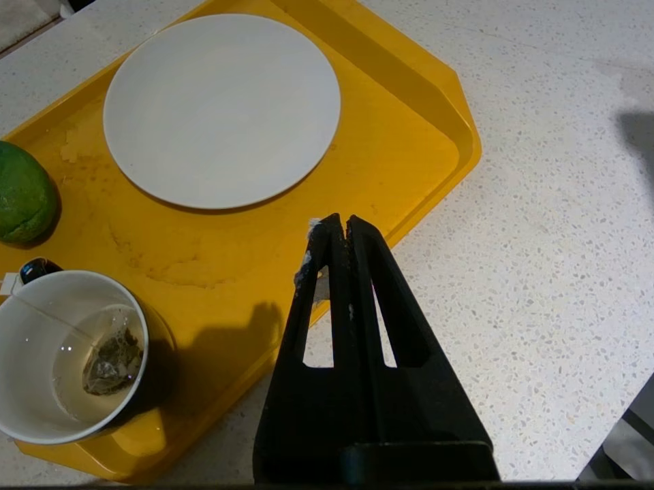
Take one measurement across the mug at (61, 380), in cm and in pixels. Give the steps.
Actual size ≈ 9.4 cm
Endpoints: (61, 271), (61, 444)
Size in the image = 444 − 271 = 173 px
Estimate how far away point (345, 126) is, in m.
0.400
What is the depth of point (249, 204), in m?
0.354
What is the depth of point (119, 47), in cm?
43.5
